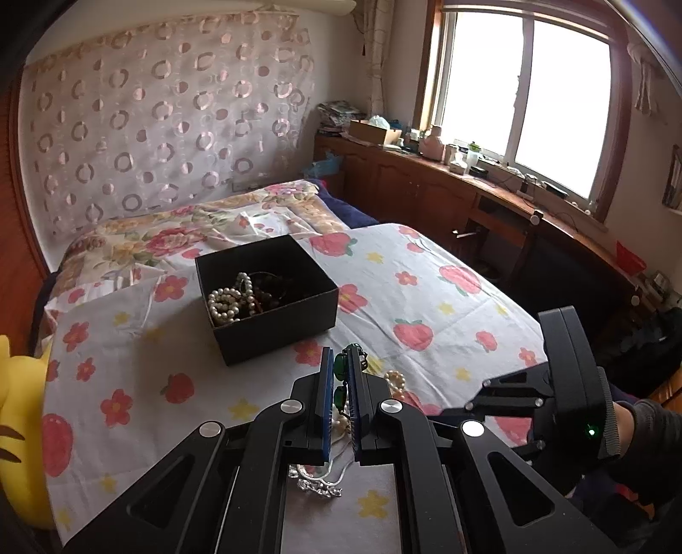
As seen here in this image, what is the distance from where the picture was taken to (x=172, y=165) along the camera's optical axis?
4.776ft

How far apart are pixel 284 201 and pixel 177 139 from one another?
3.570 ft

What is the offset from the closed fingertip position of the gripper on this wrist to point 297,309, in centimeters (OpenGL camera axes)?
(-4.0, 1.7, -10.8)

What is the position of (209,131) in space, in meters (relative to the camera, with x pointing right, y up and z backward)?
(-0.954, 1.153, -1.479)

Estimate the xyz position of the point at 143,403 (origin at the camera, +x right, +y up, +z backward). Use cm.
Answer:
(-19.1, -11.1, -18.3)

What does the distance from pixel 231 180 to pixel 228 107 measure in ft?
2.006

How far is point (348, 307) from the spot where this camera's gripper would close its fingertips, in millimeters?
195

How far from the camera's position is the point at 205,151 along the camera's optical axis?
1559 millimetres

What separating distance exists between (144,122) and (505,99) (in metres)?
2.444

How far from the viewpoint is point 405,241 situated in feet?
1.571

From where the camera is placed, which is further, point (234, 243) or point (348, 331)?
point (234, 243)

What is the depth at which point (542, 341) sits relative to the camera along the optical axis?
0.308 metres

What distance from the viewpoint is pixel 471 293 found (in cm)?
37.7

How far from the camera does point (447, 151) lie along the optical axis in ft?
4.678

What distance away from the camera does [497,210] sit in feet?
3.923

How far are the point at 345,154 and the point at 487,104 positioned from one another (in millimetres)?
1161

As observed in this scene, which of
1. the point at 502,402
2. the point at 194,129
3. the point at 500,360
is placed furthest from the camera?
the point at 194,129

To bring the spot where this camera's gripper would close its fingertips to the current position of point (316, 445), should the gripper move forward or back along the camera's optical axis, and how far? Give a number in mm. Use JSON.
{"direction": "back", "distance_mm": 65}

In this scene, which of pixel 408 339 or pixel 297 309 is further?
pixel 408 339

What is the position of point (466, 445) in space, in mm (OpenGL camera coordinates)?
(35, -43, -57)

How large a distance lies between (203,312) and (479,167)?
1.758 m

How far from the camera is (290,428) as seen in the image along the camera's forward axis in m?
0.071

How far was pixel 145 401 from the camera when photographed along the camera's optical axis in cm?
18.5

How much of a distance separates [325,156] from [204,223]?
4.440 ft

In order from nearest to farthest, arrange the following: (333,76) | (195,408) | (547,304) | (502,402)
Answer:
(502,402) → (195,408) → (547,304) → (333,76)

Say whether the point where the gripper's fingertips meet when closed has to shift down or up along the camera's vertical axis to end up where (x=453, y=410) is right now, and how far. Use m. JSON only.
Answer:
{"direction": "down", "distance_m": 0.071}

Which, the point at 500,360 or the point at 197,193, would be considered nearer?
the point at 500,360
